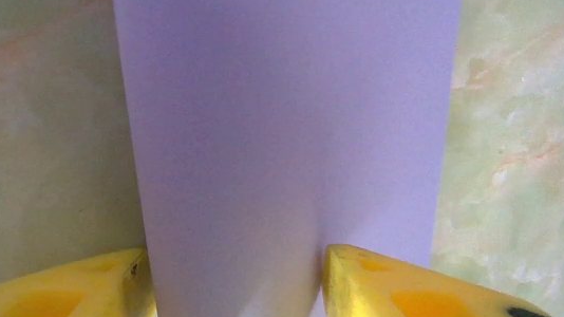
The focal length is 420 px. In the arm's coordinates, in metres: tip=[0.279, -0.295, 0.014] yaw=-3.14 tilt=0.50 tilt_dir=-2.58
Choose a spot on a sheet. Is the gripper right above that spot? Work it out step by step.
Sheet: at (283, 45)
Spot straight below the gripper: (235, 238)
Error right in the picture ≈ 0.008 m
Error up in the picture ≈ 0.044 m
Picture right, in the arm's axes = (cos(yaw), sin(yaw)) = (cos(-3.14), sin(-3.14)) = (-1.000, -0.002)
Picture up, in the arm's axes = (-sin(yaw), cos(yaw)) = (0.002, -1.000)
Move = error right · picture right + error up · picture up = 0.008 · (-1.000, -0.002) + 0.044 · (0.002, -1.000) = (-0.008, -0.044) m
Goal = tip + move = (0.279, -0.295) + (-0.008, -0.044) = (0.271, -0.339) m
Distance to move = √((-0.008)² + (-0.044)²) = 0.045 m
Lined up (within 0.02 m)? 0.045 ≥ 0.02, so no
